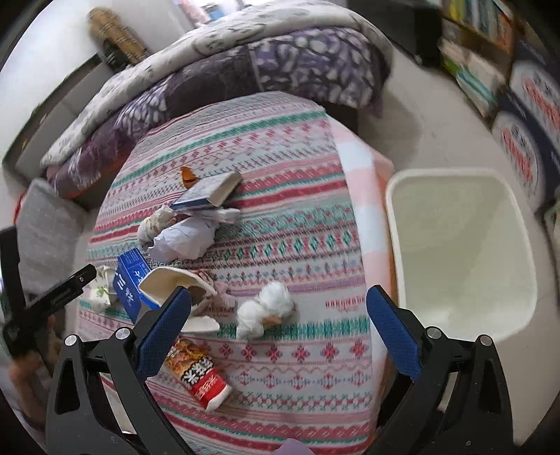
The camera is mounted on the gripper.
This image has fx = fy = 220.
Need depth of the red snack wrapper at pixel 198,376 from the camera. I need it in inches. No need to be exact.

7 in

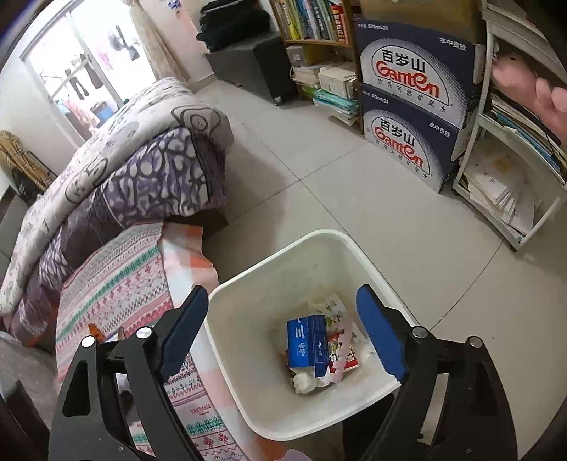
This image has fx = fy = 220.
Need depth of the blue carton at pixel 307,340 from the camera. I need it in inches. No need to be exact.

15 in

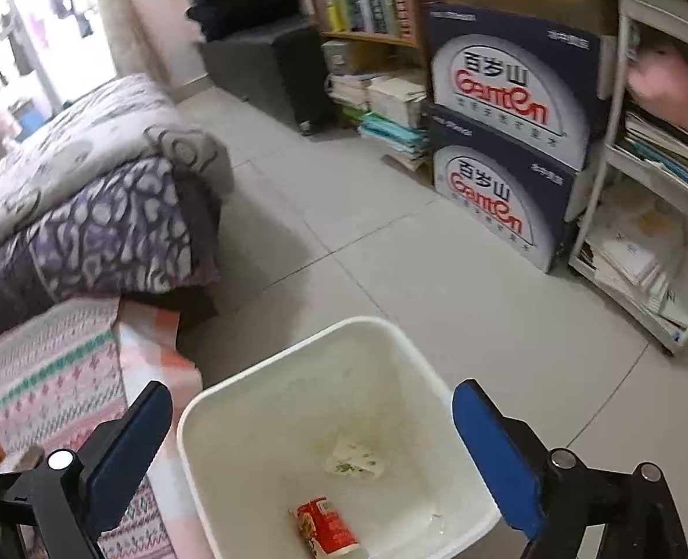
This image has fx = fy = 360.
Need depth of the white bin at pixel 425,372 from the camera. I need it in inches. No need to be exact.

11 in

